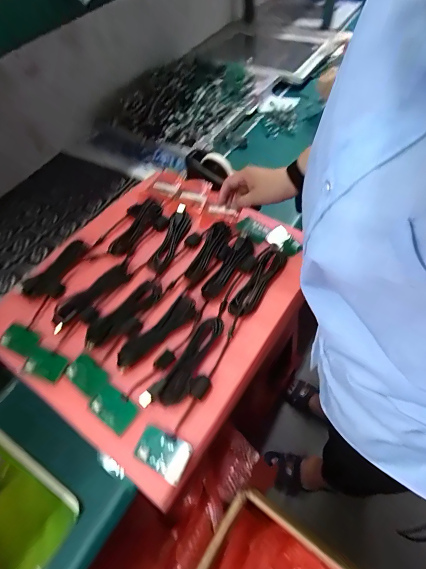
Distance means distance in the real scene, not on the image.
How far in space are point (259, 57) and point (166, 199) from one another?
1397mm

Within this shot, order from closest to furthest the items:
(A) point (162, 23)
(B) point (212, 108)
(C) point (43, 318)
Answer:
(C) point (43, 318) < (B) point (212, 108) < (A) point (162, 23)

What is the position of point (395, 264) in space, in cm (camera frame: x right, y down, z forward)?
(9.9, -1.1, 17.5)

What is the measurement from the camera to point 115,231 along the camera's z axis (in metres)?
0.641

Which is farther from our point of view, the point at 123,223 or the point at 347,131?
the point at 123,223

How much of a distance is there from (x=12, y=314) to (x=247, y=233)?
43.8cm

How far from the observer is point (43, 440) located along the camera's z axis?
21.55 inches

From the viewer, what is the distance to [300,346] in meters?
1.255

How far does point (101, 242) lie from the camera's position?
0.625 meters

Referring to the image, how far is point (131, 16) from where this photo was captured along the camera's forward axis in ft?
3.851

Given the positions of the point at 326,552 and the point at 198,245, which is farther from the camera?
the point at 198,245

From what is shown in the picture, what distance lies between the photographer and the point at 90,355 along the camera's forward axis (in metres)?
0.493

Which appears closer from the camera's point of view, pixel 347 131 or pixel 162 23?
pixel 347 131

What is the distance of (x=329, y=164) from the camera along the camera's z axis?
0.789 feet

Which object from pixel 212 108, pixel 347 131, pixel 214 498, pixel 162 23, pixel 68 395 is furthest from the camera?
pixel 162 23

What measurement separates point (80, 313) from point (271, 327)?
0.312 meters

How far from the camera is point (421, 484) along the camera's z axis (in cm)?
37.6

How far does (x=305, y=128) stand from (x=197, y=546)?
1.141 metres

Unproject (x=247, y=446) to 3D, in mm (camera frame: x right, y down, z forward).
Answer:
(84, 395, 787)

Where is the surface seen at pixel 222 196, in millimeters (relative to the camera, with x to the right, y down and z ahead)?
(16, -156, 575)

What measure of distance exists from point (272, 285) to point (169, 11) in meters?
1.349

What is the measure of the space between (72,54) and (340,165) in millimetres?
1094

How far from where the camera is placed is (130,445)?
0.436 metres
